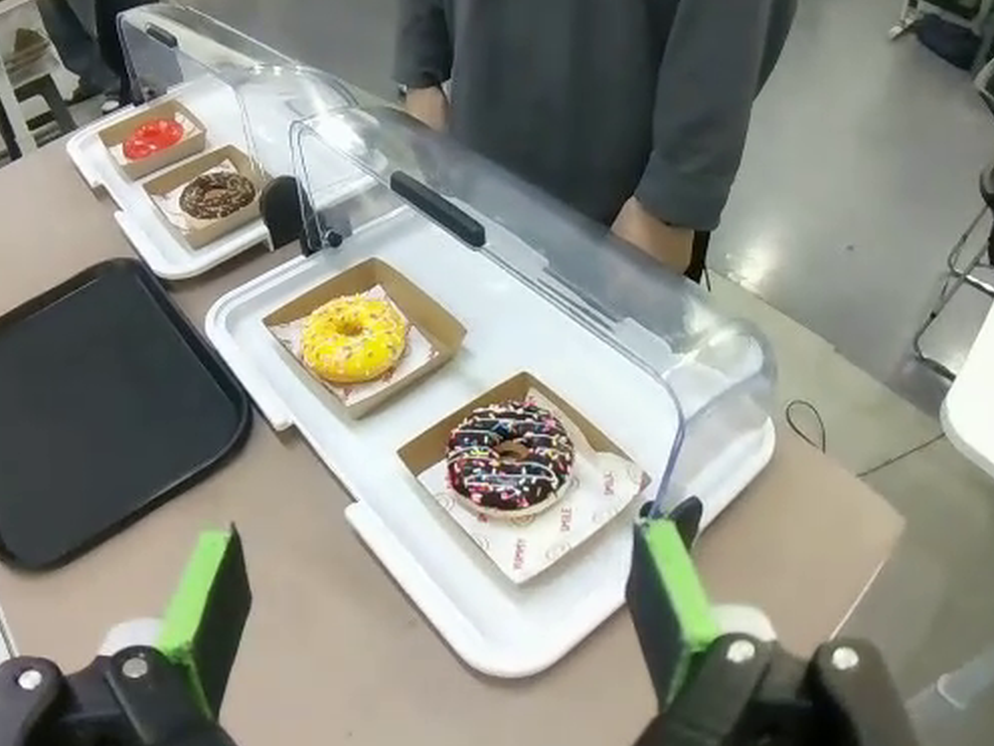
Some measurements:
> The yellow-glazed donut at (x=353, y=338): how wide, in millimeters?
88
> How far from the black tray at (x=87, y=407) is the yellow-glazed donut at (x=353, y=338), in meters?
0.267
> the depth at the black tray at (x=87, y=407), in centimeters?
63.6
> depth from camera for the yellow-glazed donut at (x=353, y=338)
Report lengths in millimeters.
605
